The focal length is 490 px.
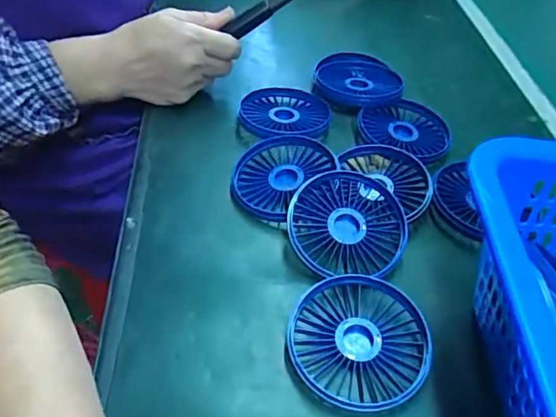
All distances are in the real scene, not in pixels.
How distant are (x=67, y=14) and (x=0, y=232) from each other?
0.260m

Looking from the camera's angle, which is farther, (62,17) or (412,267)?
(62,17)

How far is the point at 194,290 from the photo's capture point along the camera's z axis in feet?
1.110

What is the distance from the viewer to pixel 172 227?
1.235ft

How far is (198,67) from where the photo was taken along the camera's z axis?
18.03 inches

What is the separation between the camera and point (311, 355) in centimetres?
31.0

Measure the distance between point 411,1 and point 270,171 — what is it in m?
0.512

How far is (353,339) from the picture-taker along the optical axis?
32.3 centimetres

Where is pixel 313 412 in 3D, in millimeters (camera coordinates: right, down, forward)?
(21, 119, 288)

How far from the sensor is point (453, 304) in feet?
1.238

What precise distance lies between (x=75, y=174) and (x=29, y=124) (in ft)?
0.503

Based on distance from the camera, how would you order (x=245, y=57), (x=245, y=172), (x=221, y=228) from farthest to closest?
(x=245, y=57)
(x=245, y=172)
(x=221, y=228)

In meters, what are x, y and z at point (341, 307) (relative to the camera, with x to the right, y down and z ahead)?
(0.043, 0.067, 0.333)

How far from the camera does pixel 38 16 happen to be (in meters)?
0.452

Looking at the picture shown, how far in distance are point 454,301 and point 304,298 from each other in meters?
0.127

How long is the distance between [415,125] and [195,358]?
318 millimetres

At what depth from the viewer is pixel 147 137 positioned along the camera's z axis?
0.454m

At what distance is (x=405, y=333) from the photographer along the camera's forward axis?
1.051ft

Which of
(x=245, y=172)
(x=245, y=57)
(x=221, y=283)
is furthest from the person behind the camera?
(x=245, y=57)

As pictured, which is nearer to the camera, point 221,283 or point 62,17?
point 221,283

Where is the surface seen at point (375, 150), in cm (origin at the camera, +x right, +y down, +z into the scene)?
(8.6, -5.1, 43.5)

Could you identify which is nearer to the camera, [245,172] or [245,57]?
[245,172]

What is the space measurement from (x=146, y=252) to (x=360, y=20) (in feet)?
1.891
